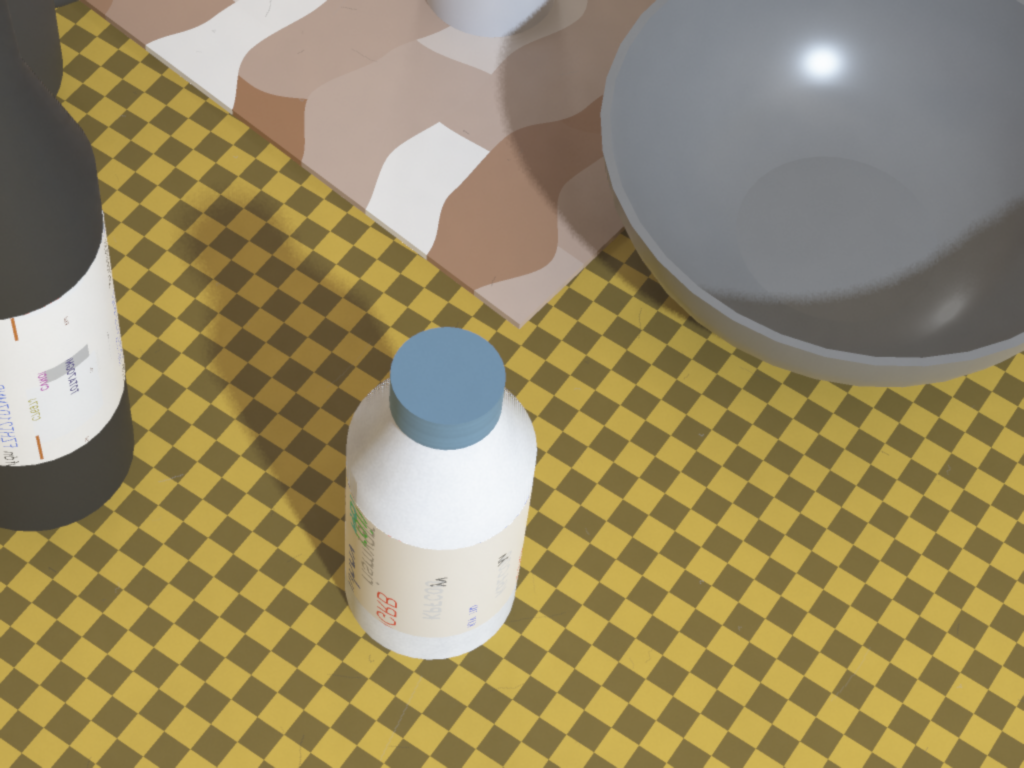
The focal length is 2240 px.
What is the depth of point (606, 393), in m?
0.721
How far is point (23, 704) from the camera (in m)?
0.650
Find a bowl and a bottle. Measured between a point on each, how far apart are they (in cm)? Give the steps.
Bowl: pixel (829, 178), depth ≈ 76.6 cm
Bottle: pixel (437, 497), depth ≈ 59.4 cm
Offset in the image plane ≈ 16.3 cm
Depth offset = 76.6 - 59.4 = 17.2 cm
Total distance = √(offset in the image plane² + depth offset²) = √(16.3² + 17.2²) = 23.7 cm
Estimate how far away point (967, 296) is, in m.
0.740
